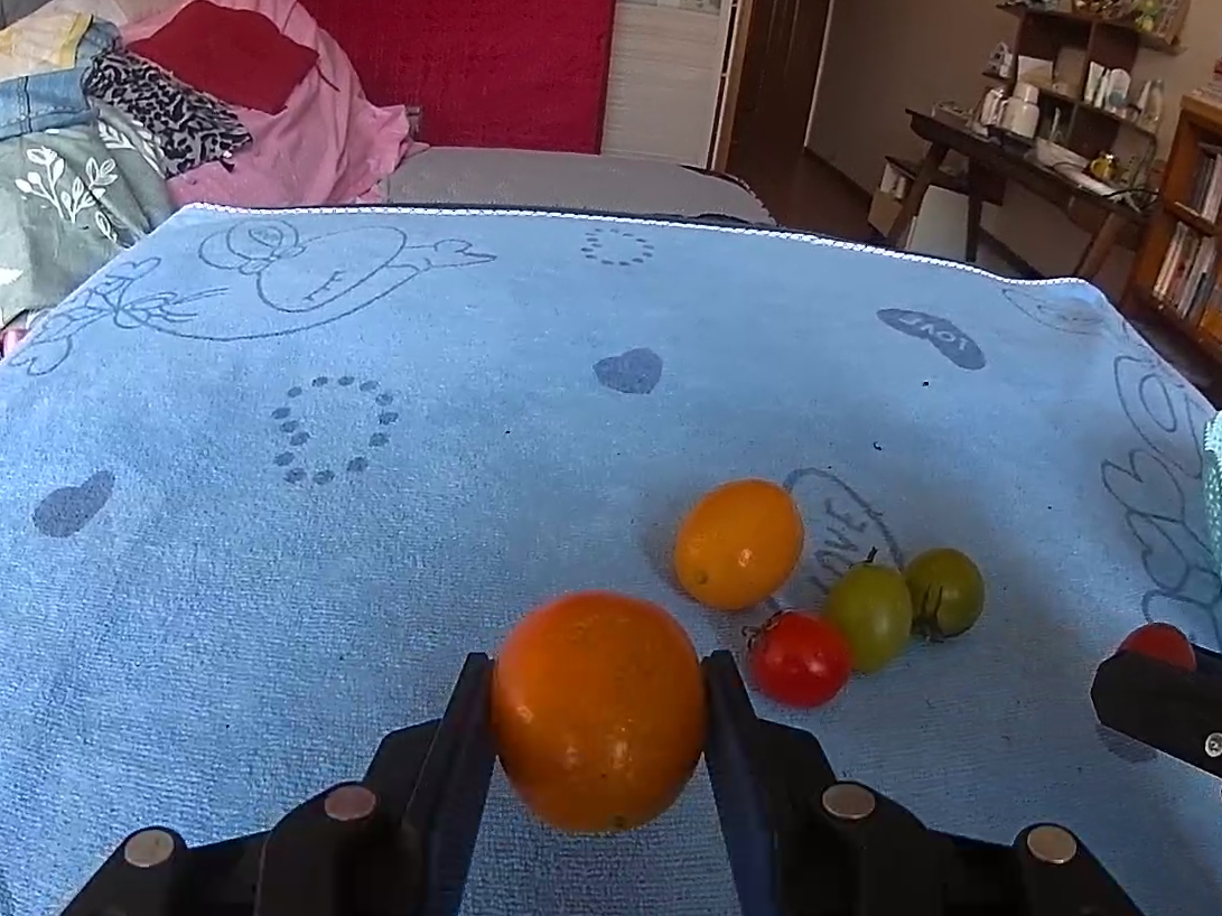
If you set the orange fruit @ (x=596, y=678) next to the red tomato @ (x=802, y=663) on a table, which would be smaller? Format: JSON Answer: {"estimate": "red tomato"}
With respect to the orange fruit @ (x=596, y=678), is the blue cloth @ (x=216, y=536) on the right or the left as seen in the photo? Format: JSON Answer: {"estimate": "left"}
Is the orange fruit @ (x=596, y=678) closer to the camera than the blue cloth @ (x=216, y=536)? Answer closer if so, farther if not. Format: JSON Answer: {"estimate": "closer"}
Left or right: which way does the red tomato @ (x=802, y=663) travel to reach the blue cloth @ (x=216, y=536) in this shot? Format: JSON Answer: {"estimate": "left"}
